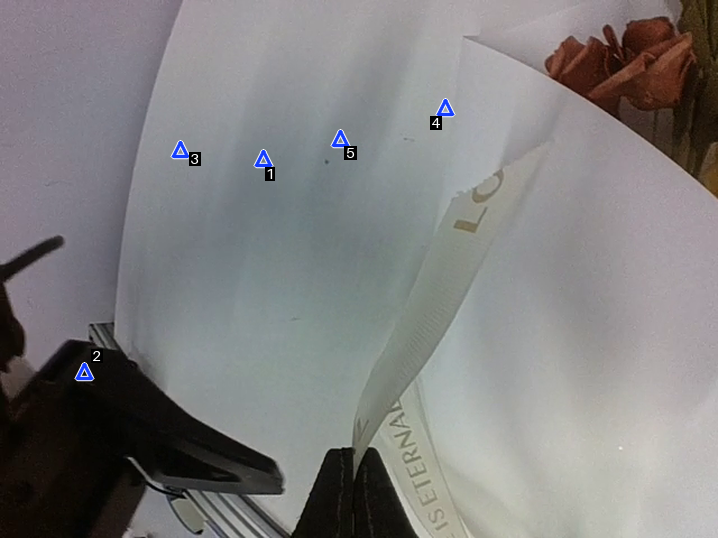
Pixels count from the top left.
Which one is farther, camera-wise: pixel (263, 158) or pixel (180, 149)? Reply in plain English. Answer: Pixel (180, 149) is farther.
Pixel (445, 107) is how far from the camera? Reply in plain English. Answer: Somewhere near 21.2 centimeters.
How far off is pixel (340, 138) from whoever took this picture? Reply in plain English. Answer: Looks like 25.8 centimeters.
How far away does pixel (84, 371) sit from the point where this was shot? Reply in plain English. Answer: 11.3 centimeters from the camera.
